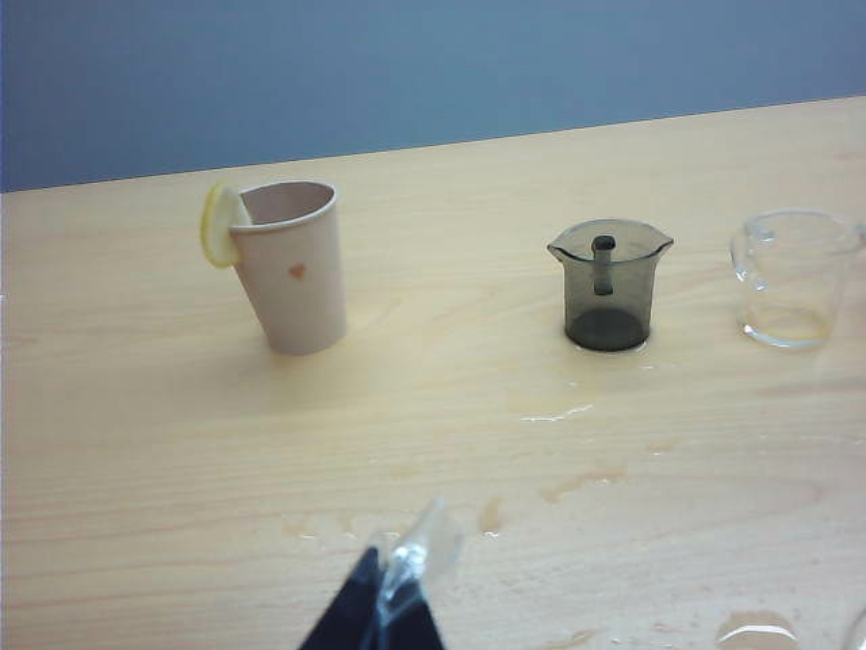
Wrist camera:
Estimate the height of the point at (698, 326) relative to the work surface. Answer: 0.0cm.
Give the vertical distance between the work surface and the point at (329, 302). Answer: 3.0cm.
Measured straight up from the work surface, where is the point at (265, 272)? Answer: 6.4cm.
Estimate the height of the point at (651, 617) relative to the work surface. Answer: 0.0cm.
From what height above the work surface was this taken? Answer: 21.8cm.
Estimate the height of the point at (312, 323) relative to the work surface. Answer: 2.1cm.
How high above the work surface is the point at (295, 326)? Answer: 2.2cm.
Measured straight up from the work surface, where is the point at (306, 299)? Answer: 4.0cm.
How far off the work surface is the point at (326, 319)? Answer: 1.9cm.
